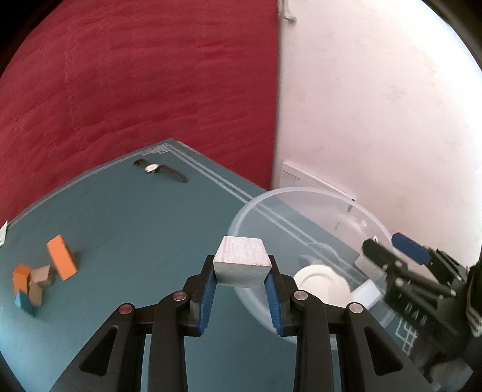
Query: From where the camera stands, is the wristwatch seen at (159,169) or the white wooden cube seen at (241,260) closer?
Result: The white wooden cube.
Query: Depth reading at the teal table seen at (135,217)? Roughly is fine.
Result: About 10 inches.
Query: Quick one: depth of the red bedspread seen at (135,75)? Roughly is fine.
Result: About 14 inches.
